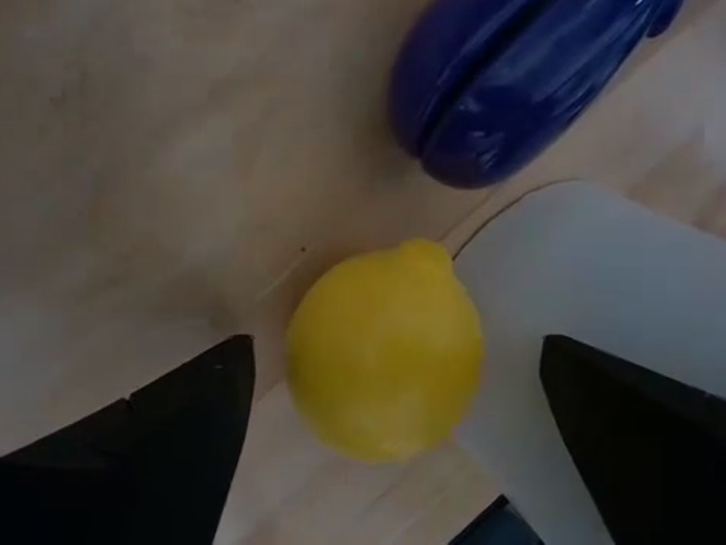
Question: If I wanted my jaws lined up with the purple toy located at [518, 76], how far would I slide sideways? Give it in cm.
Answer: right by 1.7

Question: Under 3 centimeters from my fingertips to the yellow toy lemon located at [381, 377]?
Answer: yep

